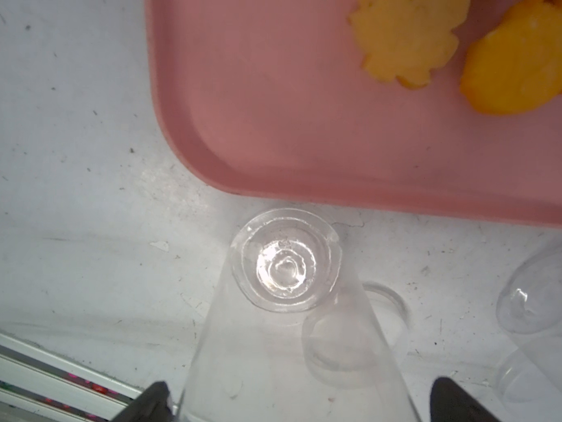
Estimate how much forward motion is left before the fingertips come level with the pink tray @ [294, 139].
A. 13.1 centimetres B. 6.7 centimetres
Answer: B
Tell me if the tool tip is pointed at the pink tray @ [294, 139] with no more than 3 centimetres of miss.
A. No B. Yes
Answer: A
